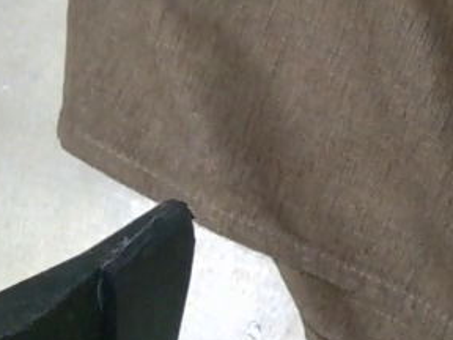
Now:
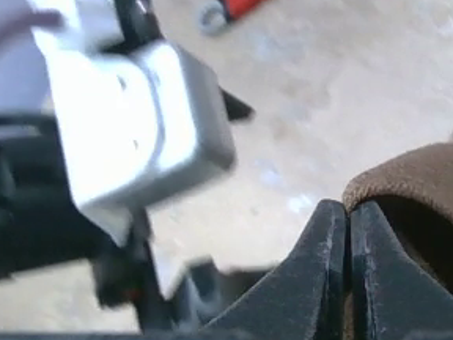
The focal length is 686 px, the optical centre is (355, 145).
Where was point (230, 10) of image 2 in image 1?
out of view
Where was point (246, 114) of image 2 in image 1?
out of view
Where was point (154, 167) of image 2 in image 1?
out of view
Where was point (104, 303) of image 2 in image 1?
out of view
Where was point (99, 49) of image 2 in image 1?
out of view
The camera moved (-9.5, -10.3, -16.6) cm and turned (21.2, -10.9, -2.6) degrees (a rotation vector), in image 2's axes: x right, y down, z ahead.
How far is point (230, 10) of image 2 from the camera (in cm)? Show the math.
Match in image 1: out of view, so can't triangulate
Depth ≈ 59.3 cm
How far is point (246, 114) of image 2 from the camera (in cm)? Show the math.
Match in image 1: out of view, so can't triangulate
Depth ≈ 38.1 cm
